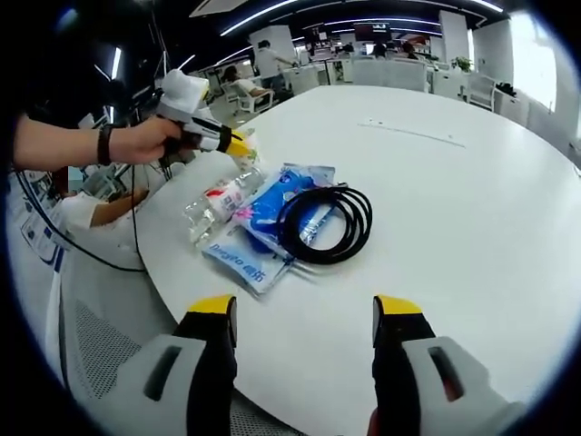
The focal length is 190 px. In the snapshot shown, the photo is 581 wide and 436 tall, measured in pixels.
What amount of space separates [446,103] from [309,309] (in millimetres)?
920

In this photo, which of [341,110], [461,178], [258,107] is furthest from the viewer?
[258,107]

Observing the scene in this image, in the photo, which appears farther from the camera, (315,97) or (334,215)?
(315,97)

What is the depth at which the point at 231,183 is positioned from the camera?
279 millimetres

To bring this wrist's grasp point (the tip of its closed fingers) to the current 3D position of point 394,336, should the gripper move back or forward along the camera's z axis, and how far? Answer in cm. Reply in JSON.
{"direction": "back", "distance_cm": 6.5}

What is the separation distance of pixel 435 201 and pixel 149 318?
0.470 m

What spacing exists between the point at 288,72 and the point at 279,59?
336mm

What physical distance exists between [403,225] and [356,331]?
0.144m

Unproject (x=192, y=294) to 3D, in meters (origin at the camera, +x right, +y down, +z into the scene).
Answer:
(-0.146, 0.112, 0.216)

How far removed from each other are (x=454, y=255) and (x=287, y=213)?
0.719 ft

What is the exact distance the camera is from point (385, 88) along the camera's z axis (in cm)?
75.5

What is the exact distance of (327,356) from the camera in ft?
0.463

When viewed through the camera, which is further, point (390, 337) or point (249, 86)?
point (249, 86)

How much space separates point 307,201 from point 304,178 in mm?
49

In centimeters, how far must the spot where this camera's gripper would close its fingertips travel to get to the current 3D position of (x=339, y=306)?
6.8

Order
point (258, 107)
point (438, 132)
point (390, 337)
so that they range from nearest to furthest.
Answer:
point (390, 337) → point (438, 132) → point (258, 107)

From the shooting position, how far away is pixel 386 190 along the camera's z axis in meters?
0.270

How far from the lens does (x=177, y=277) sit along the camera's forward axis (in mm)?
240

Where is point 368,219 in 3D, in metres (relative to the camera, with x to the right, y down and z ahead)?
(0.080, 0.008, 0.211)

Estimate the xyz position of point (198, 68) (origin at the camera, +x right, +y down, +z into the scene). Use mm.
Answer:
(-2864, -4125, 3758)

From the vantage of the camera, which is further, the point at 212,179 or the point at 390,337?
the point at 212,179

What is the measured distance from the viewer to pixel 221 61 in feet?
12.649

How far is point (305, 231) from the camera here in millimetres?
234

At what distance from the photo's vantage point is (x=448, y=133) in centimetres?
35.8

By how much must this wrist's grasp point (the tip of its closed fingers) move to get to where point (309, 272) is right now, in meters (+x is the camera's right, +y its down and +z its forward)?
(0.001, 0.012, 0.083)

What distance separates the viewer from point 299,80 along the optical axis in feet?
9.586

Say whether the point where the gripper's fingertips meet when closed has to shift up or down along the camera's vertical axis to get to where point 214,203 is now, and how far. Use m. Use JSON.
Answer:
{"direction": "up", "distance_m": 0.068}
